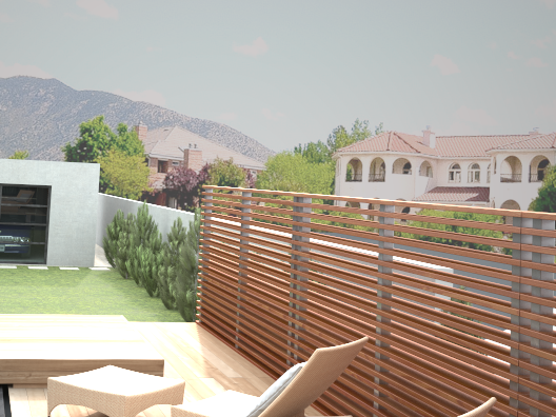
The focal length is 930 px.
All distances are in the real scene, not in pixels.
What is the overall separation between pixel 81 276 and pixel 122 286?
220 cm

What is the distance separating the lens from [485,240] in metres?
5.39

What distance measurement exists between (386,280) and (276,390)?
122 centimetres

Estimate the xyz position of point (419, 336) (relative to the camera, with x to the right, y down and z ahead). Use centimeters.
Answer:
(91, 81, 625)

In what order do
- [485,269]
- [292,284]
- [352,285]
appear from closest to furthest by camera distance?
1. [485,269]
2. [352,285]
3. [292,284]

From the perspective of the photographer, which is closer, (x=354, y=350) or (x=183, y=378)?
(x=354, y=350)

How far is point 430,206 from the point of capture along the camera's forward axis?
19.8 ft

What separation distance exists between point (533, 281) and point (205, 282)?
7179 millimetres

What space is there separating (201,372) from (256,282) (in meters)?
1.13

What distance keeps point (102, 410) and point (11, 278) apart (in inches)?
606

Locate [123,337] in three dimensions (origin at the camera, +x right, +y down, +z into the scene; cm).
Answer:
(-152, 126, 925)

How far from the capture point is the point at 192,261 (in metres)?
15.6

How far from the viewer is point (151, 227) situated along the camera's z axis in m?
21.3

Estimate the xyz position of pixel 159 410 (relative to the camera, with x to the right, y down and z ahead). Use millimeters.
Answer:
(-940, 1575, 7522)

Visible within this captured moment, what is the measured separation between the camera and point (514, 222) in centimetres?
518

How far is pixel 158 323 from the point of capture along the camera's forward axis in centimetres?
1178

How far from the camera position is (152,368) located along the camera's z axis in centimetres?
826

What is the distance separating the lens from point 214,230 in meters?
11.3

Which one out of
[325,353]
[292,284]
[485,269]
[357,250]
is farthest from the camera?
[357,250]

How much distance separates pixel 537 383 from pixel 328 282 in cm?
291

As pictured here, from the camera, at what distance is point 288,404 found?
6165 mm

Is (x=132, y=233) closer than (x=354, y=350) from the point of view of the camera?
No

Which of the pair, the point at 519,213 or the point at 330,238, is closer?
the point at 519,213
